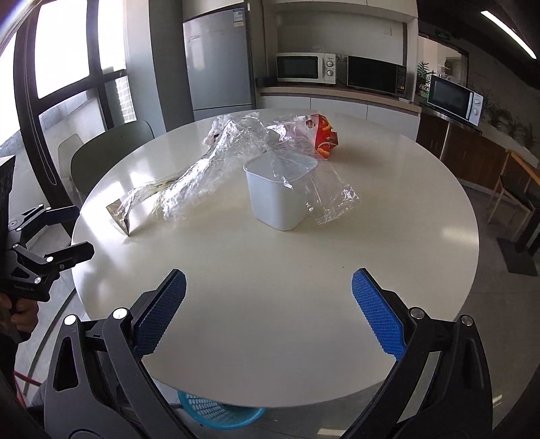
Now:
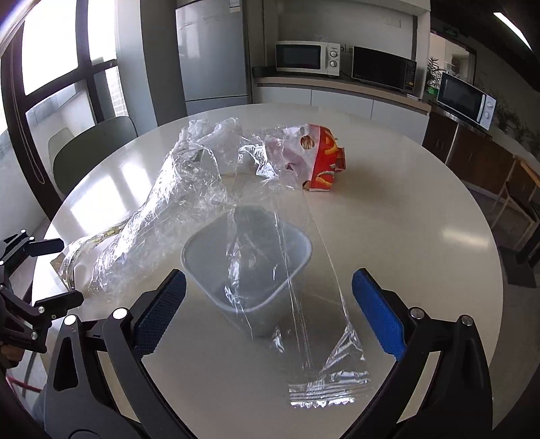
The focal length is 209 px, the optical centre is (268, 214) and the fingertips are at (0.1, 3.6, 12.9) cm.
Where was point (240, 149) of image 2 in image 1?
[266, 127]
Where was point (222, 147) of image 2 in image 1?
[249, 131]
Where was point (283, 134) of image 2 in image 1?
[293, 120]
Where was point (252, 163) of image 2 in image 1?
[276, 136]
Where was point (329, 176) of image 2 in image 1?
[326, 146]
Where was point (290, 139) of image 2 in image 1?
[299, 122]
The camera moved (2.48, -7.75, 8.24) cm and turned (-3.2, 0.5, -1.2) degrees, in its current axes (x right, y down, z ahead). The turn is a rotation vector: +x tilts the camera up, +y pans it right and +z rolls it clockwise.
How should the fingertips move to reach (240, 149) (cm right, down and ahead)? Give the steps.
Match in image 1: (266, 127)
Lens distortion: too large to triangulate
Estimated depth ≈ 24.5 cm
Right of the camera ≈ -3.4 cm
Down from the camera ≈ -8.0 cm
From the fingertips = (right, down, depth) - fingertips = (-3.4, -8.0, 24.5) - (0.1, 3.6, 12.9) = (-3.5, -11.6, 11.6) cm
If I closed now, would that point be between the fingertips? no
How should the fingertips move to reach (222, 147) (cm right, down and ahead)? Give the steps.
Match in image 1: (249, 131)
Lens distortion: too large to triangulate
Estimated depth ≈ 24.6 cm
Right of the camera ≈ -5.7 cm
Down from the camera ≈ -8.4 cm
From the fingertips = (right, down, depth) - fingertips = (-5.7, -8.4, 24.6) - (0.1, 3.6, 12.9) = (-5.8, -12.0, 11.7) cm
If I closed now, would that point be between the fingertips? no
